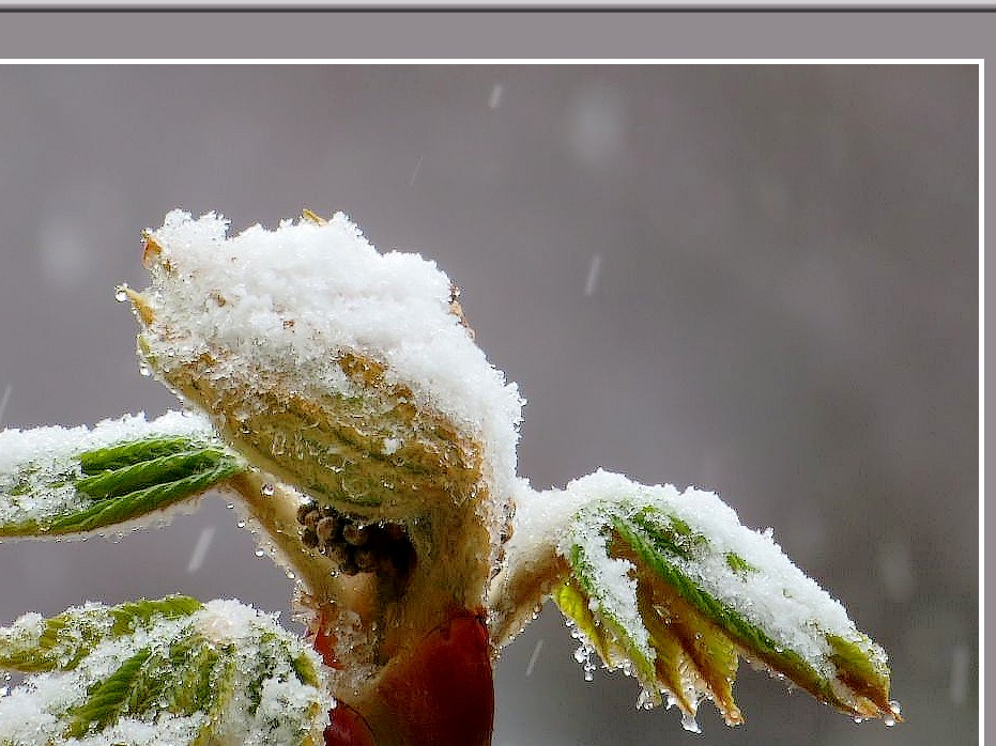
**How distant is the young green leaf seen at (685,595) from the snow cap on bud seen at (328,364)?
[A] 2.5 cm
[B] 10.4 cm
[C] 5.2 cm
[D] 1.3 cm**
[C] 5.2 cm

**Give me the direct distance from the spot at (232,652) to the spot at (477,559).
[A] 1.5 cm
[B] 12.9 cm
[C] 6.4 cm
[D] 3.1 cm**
[D] 3.1 cm

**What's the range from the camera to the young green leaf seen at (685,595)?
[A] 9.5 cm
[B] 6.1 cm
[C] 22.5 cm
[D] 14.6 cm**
[C] 22.5 cm

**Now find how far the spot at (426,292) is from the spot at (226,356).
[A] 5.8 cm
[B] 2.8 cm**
[B] 2.8 cm

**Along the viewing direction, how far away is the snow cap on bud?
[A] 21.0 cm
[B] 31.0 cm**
[A] 21.0 cm

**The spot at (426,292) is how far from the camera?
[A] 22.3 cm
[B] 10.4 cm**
[A] 22.3 cm

